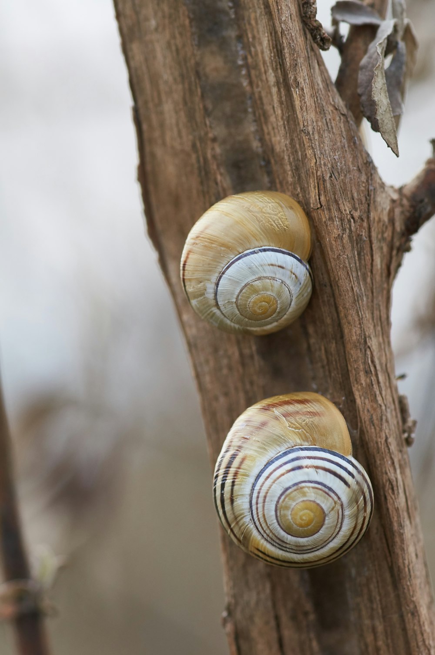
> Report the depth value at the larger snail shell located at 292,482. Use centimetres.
8.7 centimeters
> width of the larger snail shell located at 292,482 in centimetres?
2.1 centimeters
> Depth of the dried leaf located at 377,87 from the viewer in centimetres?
8.7 centimeters
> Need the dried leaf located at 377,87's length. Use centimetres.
1.6 centimeters
